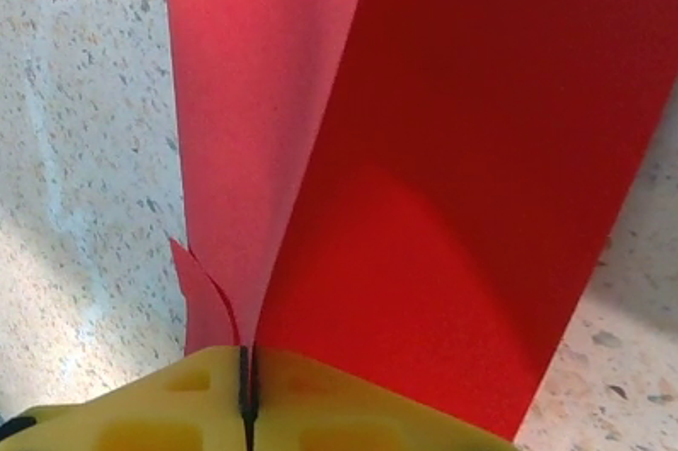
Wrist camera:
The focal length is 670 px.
**Point the gripper at the sheet at pixel (477, 94): going by the camera picture, up or down? Use a full sentence.**
To be aimed dead at the sheet at pixel (477, 94), I should move in my camera view up.

**left/right distance from the fingertips to the sheet at pixel (477, 94)
Use a full sentence.**
Centering the tool tip on the sheet at pixel (477, 94) calls for a sideways translation of 3.0 centimeters right.

**how far do I still have to push forward to be even with the sheet at pixel (477, 94)
Use a full sentence.**
In the gripper's forward direction, the gap from the tips to the sheet at pixel (477, 94) measures 1.2 centimeters.

